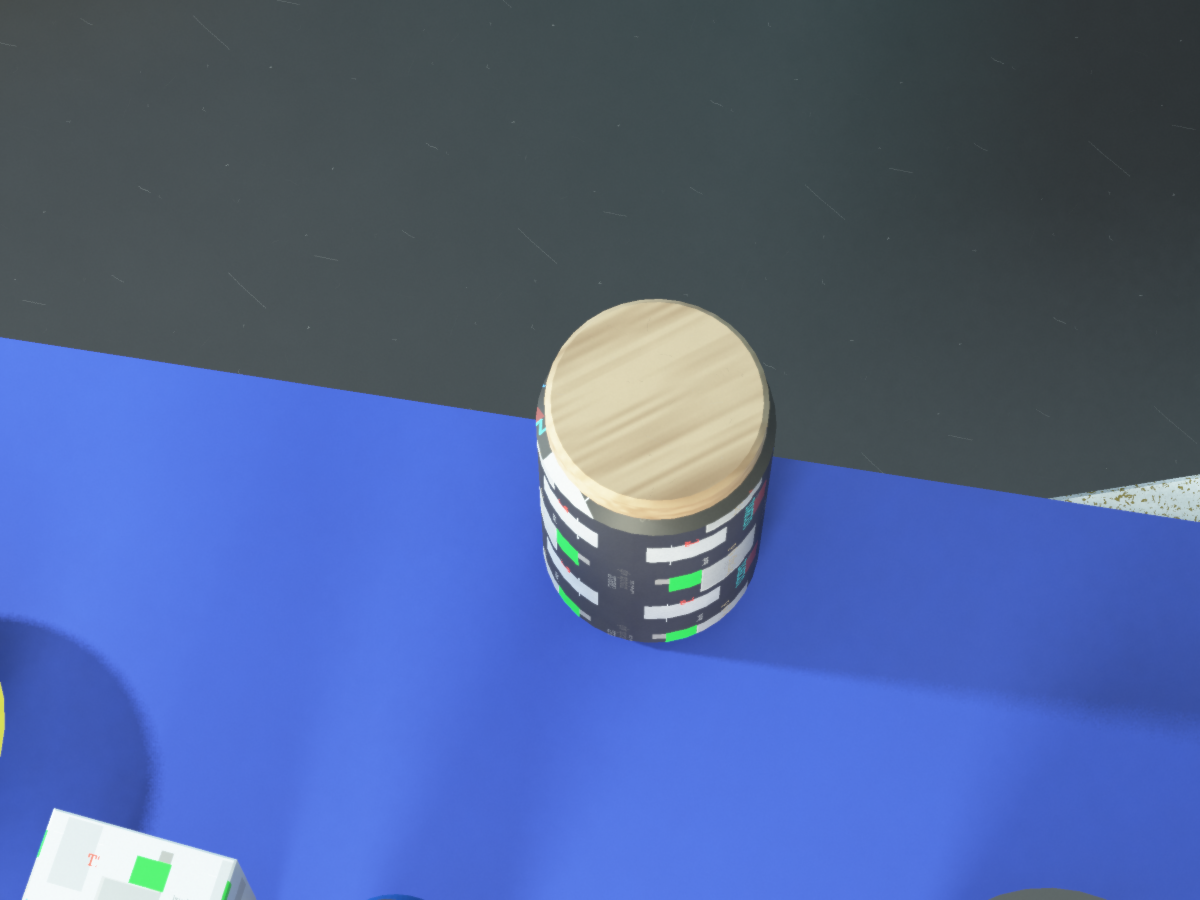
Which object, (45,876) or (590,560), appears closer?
(45,876)

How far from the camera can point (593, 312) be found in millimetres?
1996

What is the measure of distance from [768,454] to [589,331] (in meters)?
0.073

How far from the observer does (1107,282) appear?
200.3 centimetres

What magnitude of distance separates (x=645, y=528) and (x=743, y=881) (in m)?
0.161

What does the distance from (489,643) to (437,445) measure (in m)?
0.081

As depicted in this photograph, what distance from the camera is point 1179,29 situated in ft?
6.785

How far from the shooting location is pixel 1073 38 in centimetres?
206.6

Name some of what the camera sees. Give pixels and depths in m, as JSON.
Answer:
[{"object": "jar", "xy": [654, 469], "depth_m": 1.016}]

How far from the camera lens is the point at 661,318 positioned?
103.5 cm

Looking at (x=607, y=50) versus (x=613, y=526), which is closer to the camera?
(x=613, y=526)

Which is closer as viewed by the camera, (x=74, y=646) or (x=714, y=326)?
(x=714, y=326)

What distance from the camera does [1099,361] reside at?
1.984 m

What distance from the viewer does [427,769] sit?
113.2 centimetres

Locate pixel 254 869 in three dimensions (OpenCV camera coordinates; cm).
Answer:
(-12.5, 15.2, 111.9)

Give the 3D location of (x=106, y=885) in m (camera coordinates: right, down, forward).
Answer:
(-0.160, 0.141, 1.004)

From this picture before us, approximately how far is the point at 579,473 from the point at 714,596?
0.381 ft

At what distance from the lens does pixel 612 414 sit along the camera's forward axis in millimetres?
1023
